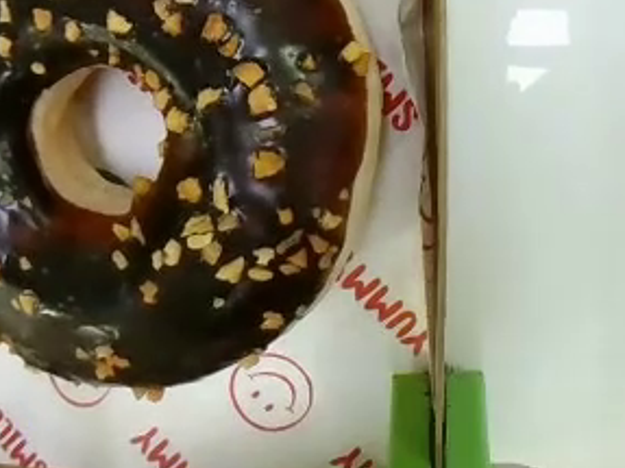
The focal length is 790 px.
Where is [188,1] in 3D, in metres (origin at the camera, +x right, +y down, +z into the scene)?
(-0.018, -0.033, 0.110)

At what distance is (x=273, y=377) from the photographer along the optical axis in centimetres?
16.4

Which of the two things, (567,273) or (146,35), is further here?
(567,273)

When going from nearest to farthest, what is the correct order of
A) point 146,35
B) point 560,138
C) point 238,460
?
point 146,35
point 560,138
point 238,460

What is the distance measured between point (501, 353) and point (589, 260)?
0.025 m

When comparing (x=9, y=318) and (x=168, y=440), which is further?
(x=168, y=440)

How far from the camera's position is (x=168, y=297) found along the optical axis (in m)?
0.125

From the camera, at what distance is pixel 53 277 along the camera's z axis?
0.422ft

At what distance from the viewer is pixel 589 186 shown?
0.453 feet

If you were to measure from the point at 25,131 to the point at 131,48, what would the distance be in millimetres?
29

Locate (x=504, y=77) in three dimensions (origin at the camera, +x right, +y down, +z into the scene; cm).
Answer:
(3.4, -2.8, 13.5)

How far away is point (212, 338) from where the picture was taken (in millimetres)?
128

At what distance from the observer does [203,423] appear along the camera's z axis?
0.561ft

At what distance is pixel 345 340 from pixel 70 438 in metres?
0.074

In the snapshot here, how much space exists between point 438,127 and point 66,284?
0.217 feet

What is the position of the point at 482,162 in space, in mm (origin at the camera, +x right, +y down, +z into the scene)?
(31, -13, 140)

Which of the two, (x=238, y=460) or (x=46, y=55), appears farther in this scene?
(x=238, y=460)

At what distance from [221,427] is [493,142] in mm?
85

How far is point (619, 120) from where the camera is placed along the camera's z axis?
13.3 cm

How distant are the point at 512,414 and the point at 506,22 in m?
0.078

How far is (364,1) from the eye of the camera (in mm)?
137

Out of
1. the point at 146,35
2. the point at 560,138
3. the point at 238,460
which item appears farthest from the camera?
the point at 238,460

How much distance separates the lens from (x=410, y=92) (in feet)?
0.459
